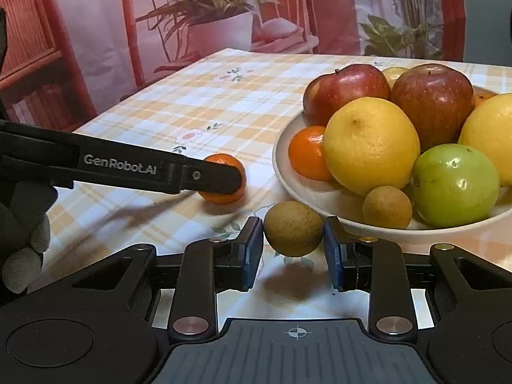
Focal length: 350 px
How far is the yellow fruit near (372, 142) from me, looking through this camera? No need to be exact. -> 173 mm, roughly.
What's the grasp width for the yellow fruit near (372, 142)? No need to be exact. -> My estimate is 53 mm.
